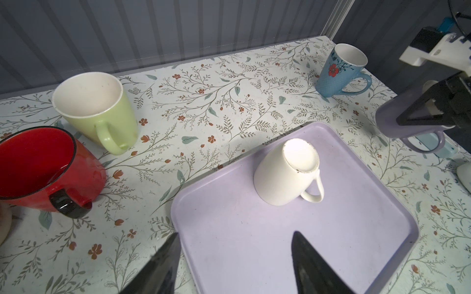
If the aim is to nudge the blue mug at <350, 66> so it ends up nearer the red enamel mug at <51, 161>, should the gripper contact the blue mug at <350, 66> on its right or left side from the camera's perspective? right
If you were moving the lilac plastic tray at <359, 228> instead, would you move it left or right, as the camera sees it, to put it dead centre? left
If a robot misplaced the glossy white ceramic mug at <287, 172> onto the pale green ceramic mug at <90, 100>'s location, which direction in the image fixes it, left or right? right
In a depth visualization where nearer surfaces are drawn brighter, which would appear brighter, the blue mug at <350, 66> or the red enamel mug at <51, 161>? the red enamel mug
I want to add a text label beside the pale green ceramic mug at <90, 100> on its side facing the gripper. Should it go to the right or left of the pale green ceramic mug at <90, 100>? right
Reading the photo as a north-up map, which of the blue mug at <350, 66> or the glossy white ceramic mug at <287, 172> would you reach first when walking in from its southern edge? the glossy white ceramic mug
